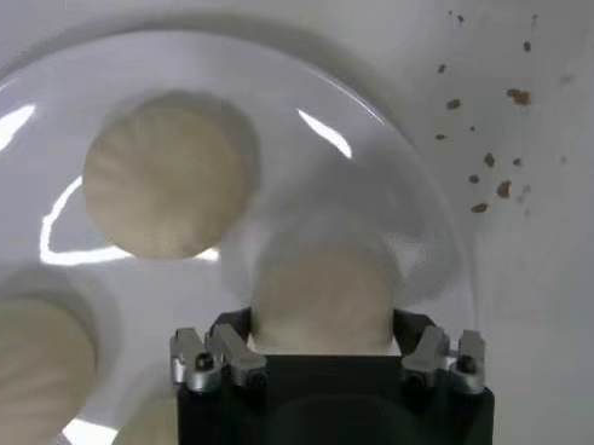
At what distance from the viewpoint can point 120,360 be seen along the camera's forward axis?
0.236 m

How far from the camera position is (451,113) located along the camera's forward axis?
0.236 metres

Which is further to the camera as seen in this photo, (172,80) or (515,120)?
(515,120)

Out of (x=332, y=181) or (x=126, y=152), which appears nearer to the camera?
(x=126, y=152)

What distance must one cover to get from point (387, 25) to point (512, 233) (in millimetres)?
148

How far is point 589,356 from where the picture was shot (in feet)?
0.831

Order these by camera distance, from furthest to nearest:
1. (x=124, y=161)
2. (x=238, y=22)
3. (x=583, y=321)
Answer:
(x=583, y=321) > (x=238, y=22) > (x=124, y=161)

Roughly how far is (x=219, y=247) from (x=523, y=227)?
18.8 centimetres

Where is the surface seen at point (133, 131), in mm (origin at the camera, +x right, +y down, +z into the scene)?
(-84, -47, 205)

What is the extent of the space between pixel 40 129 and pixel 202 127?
0.281ft

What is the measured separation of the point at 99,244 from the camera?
22.9 centimetres

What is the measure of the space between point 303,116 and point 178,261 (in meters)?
0.110

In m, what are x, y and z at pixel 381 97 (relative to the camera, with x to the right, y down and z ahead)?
(0.050, -0.074, 0.234)

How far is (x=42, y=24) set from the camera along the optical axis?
0.219 metres

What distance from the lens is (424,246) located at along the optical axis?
0.756 ft

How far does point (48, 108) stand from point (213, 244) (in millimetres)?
111

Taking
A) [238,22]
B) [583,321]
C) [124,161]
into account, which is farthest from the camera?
[583,321]

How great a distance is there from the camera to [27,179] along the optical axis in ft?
0.705

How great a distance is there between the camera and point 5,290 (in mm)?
226

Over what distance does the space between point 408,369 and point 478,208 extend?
0.436ft

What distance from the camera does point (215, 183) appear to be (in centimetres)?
21.0

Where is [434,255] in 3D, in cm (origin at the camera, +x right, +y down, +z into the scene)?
(8.1, 2.0, 23.1)
